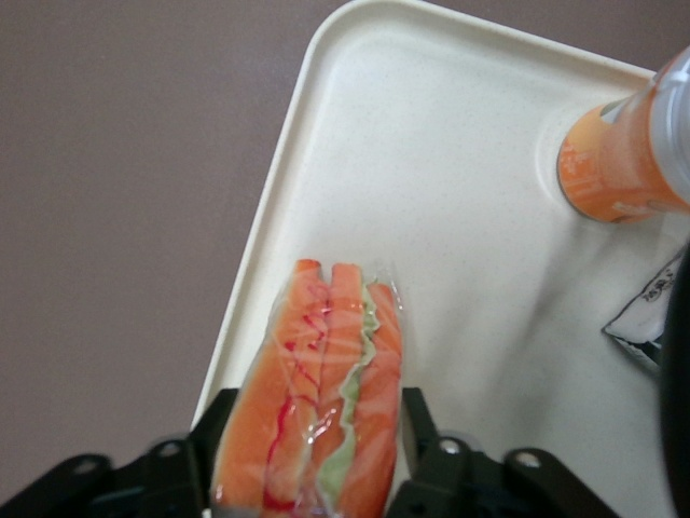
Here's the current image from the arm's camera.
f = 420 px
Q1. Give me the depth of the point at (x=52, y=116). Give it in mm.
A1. 198 mm.

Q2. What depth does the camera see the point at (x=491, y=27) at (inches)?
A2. 6.8 in.

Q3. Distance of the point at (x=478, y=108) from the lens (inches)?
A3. 7.1 in.

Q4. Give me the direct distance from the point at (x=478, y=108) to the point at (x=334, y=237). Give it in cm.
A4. 8.5 cm.

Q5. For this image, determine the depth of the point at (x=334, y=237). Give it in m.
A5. 0.189 m.

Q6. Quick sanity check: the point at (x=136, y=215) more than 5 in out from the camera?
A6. Yes.

